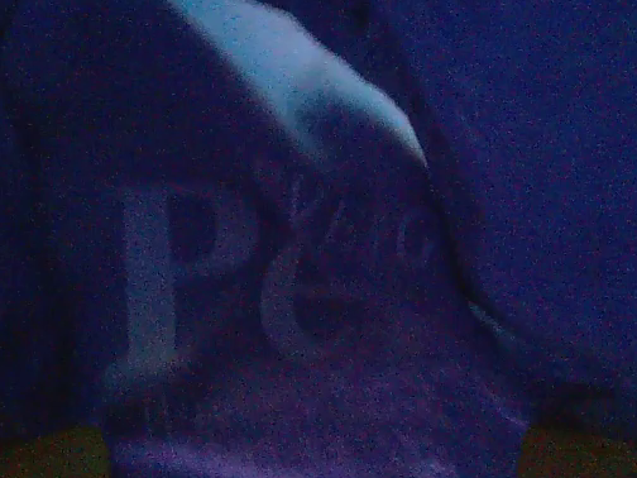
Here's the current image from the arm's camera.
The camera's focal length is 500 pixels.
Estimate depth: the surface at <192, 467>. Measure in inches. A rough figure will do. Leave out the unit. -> 4
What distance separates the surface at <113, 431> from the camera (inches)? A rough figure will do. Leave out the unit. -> 4
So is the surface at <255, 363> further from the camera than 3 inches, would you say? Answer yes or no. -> yes
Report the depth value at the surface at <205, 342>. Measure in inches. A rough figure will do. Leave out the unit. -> 4
